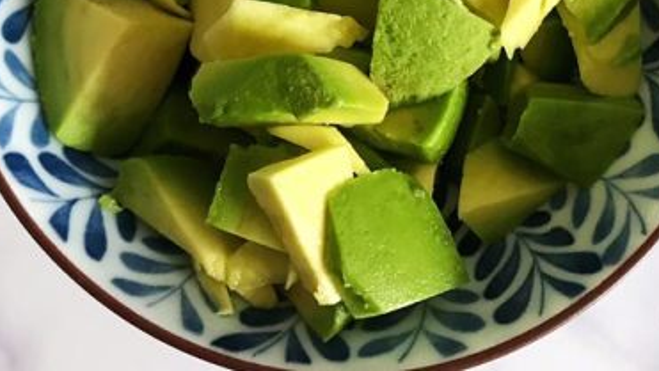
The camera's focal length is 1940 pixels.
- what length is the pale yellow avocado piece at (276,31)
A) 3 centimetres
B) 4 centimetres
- A
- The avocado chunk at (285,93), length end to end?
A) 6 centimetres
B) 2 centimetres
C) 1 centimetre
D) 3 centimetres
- D
